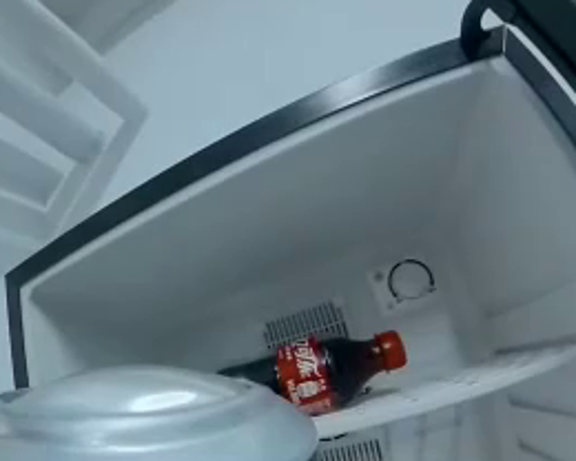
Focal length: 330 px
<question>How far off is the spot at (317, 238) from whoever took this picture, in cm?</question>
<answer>31.5 cm.</answer>
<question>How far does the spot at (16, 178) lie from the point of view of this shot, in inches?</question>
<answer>37.1 in.</answer>
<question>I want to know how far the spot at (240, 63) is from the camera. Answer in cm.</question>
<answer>96.5 cm.</answer>
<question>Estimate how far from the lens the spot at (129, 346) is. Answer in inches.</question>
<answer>12.3 in.</answer>
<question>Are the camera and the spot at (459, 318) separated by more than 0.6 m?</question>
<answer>No.</answer>
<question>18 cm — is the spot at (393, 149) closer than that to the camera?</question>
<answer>No.</answer>
